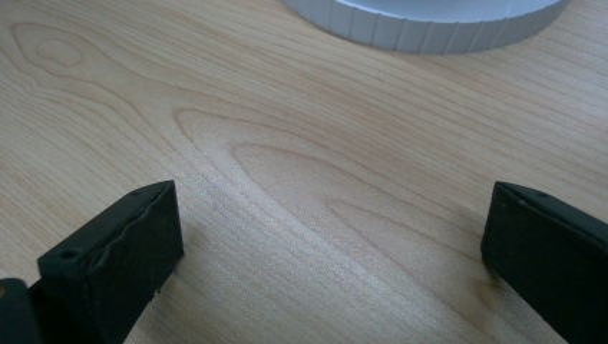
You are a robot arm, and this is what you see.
Depth ordering question: the spot at (425, 172) in front of the spot at (270, 22) relative to the camera? Return a boolean.
Answer:
true
Please determine how far apart the spot at (425, 172) and the spot at (237, 208) are. Report lengths in inches.
Answer:
2.5 inches
Need depth of the spot at (49, 162) from the camera. Report lengths in inches.
Answer:
4.3 inches
Can you tell me whether the spot at (237, 208) or the spot at (567, 328) is closer to the camera?
Answer:
the spot at (567, 328)
Between the spot at (564, 116) and the spot at (49, 162), how far is it in inches?
Answer:
7.5 inches
The spot at (228, 125) from the spot at (270, 22), distance in inches?
Answer:
2.3 inches
